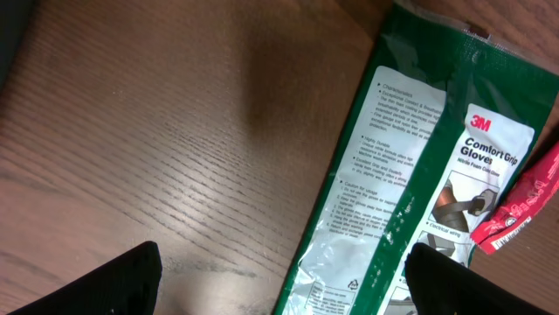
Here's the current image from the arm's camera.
What direction, left or right, puts the gripper in line with the red crinkled plastic snack packet?
Answer:
right
how far do the fingers have to go forward to get to the red crinkled plastic snack packet
(in inches)
Answer:
3.9
